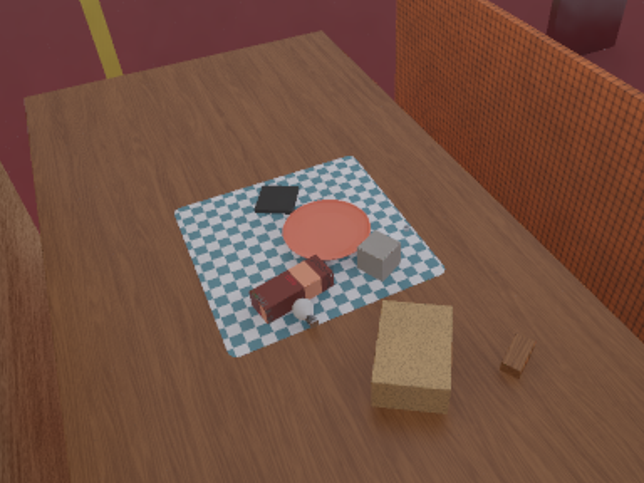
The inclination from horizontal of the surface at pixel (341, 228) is 0°.
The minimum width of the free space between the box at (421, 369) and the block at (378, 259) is 7.7cm.
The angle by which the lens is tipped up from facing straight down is 46°.
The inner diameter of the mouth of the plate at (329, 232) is 13.5cm.
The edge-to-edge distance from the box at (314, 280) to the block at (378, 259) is 4.6cm.
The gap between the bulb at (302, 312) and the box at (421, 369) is 8.4cm.
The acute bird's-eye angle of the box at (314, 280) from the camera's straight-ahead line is 59°.
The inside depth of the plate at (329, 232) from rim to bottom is 1.0cm.
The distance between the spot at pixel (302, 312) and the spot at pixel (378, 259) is 13.0cm.
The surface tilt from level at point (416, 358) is 0°.
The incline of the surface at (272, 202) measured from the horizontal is 2°.
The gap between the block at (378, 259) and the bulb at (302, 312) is 9.8cm.
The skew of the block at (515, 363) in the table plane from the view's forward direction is 39°.
